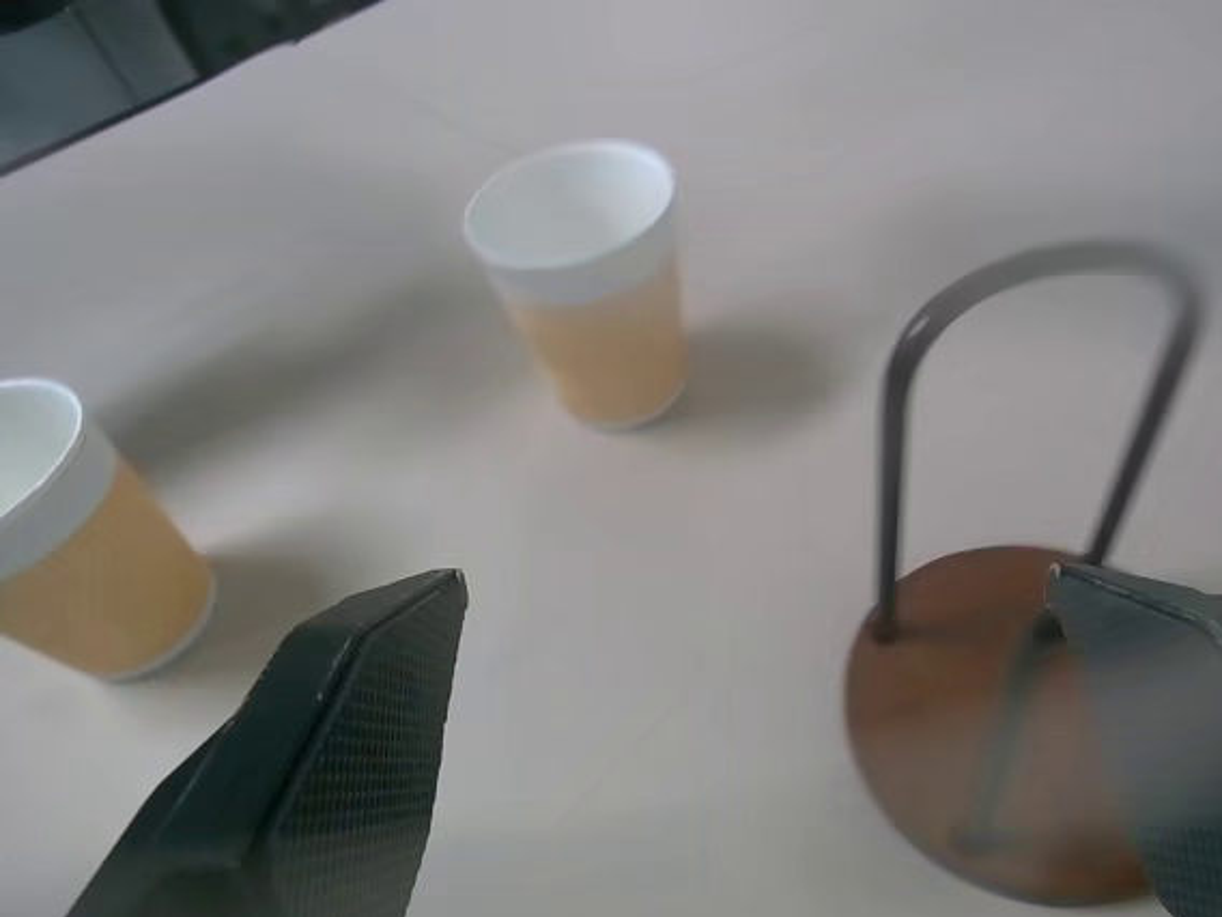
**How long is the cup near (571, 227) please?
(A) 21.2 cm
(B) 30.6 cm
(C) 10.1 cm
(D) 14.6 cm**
(C) 10.1 cm

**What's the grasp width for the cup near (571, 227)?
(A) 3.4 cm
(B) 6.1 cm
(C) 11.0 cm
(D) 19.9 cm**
(B) 6.1 cm

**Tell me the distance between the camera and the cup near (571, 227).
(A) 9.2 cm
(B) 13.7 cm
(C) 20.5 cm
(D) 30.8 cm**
(D) 30.8 cm

